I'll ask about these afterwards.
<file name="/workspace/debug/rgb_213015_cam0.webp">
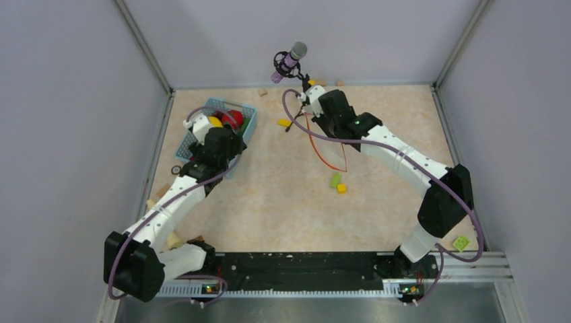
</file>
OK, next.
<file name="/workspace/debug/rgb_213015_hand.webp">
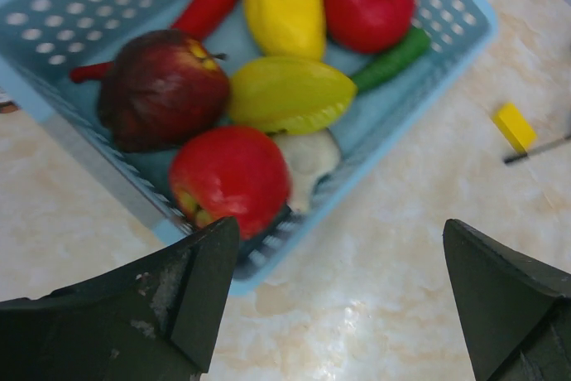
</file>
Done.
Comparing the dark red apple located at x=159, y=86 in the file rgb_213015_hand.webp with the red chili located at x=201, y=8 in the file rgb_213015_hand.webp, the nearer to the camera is the dark red apple.
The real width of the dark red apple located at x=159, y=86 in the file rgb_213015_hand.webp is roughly 8.5 cm.
